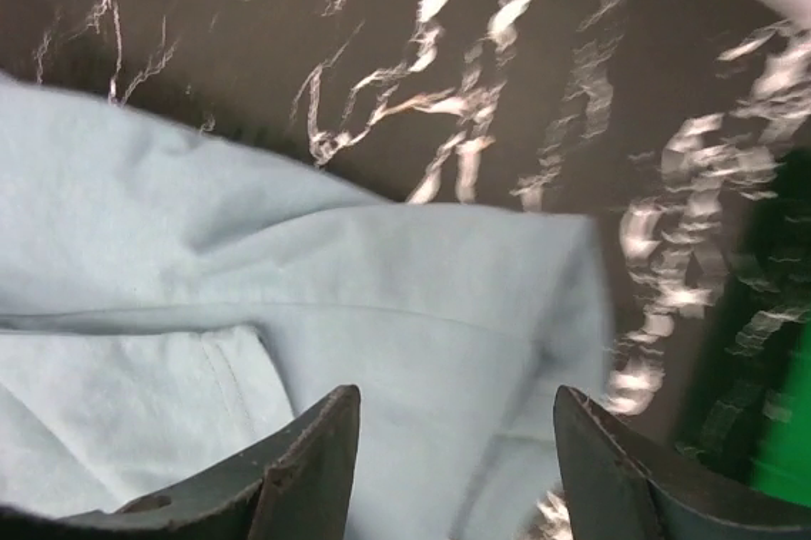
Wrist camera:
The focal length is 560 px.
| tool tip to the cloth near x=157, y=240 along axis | 0.087 m. |
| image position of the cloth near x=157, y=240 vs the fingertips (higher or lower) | Higher. |
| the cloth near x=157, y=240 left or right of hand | Left. |
